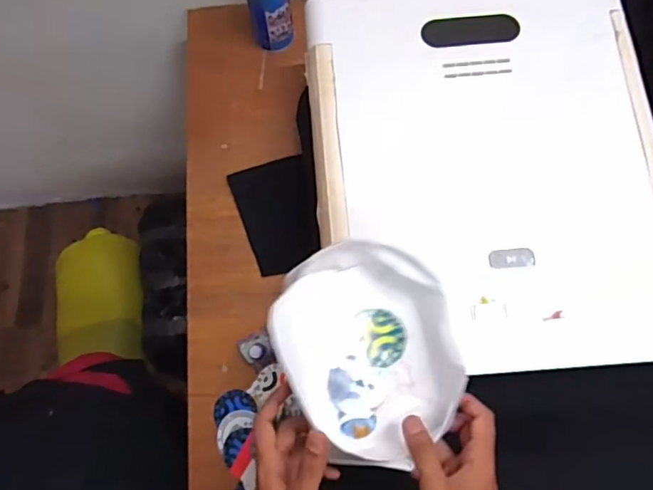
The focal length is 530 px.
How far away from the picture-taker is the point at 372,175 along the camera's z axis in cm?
62.8

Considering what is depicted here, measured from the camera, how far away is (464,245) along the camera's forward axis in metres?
0.60

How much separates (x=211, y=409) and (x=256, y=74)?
0.53 meters

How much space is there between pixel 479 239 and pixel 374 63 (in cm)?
25.6

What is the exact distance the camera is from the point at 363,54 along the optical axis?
67.2cm

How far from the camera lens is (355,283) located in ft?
1.71

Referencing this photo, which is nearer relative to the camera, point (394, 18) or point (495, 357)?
point (495, 357)

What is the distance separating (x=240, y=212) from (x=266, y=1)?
1.033 ft

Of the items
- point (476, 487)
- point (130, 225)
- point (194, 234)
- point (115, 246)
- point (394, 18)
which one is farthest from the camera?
point (130, 225)

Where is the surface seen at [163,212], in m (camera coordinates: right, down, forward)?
(-0.431, -0.085, 1.406)

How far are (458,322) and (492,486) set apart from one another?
17.9 centimetres

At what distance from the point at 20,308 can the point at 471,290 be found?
1.47 meters

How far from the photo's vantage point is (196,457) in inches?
26.51

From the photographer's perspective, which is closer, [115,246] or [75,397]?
[75,397]

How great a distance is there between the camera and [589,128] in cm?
63.9

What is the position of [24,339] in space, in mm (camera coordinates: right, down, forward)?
(-876, 274, 1526)

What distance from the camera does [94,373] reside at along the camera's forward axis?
0.92 m

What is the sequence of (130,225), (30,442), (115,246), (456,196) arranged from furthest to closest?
(130,225) → (115,246) → (30,442) → (456,196)

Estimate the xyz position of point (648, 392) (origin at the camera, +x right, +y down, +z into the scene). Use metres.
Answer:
(0.380, 0.175, 0.629)

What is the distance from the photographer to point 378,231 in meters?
0.61

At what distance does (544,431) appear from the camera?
66.0 centimetres

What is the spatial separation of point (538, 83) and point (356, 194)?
0.26 metres
